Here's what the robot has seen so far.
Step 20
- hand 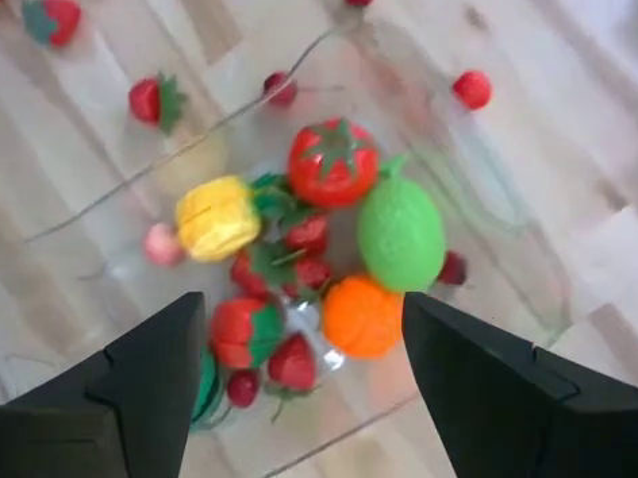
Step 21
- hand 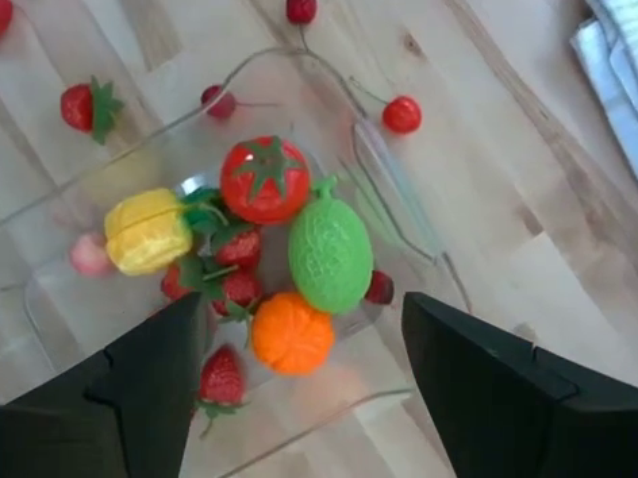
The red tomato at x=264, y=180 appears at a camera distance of 24.6 centimeters.
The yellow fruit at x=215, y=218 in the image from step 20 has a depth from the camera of 26.1 centimeters.
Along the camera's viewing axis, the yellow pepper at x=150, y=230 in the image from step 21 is 25.2 centimeters out.
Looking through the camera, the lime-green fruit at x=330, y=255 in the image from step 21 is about 25.5 centimeters away.
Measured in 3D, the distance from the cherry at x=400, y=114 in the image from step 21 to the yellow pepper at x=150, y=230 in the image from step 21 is 17.2 centimeters.
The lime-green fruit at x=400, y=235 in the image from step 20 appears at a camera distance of 25.5 centimeters.
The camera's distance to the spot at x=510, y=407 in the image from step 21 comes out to 7.2 centimeters.
